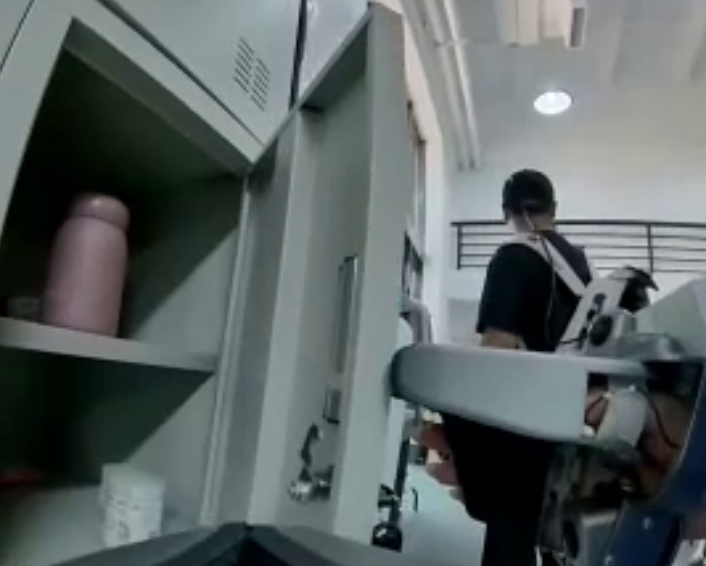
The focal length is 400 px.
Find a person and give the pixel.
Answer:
(524, 294)

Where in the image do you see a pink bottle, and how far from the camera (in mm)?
(85, 265), 307 mm

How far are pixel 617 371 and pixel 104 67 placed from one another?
36.8cm

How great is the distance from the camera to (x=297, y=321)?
27.9 cm

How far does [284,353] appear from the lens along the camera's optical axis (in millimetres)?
272

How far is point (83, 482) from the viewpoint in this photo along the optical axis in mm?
425

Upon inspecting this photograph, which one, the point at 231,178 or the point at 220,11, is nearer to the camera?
the point at 220,11

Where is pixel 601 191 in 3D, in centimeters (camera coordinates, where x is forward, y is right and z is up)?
(562.0, 359.8, 134.6)

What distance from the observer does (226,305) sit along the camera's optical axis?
424 mm

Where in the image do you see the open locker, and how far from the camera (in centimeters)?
(96, 376), 48.5 centimeters

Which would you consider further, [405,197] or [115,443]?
[115,443]

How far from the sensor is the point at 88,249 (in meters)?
0.311

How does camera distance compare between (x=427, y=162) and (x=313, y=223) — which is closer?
(x=313, y=223)

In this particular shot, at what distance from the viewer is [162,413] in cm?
43.4

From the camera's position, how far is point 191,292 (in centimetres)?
45.8

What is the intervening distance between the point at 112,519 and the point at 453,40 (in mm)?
5594

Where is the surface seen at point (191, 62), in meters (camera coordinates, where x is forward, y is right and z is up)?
(0.325, -0.136, 0.206)

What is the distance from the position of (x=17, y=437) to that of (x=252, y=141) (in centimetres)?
54.7

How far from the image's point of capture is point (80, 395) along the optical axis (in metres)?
0.487

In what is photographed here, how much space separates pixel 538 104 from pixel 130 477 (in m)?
6.859
